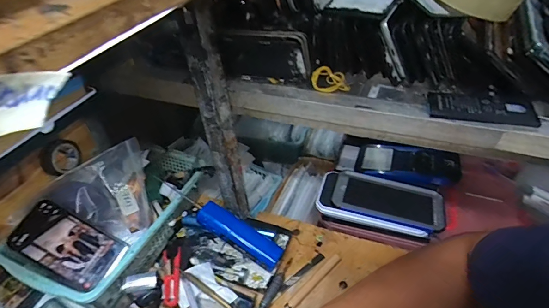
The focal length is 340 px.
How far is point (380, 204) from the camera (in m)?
0.56
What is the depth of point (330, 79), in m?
0.40
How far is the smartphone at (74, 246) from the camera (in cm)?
45.3
